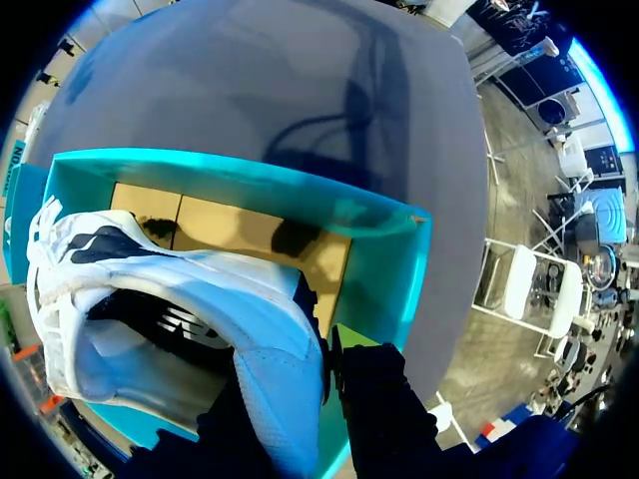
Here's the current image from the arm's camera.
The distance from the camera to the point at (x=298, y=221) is 23 centimetres.
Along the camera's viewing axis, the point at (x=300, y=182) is 10 centimetres out.
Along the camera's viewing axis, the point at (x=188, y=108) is 22 centimetres out.
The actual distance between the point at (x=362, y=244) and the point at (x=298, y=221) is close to 7 centimetres.
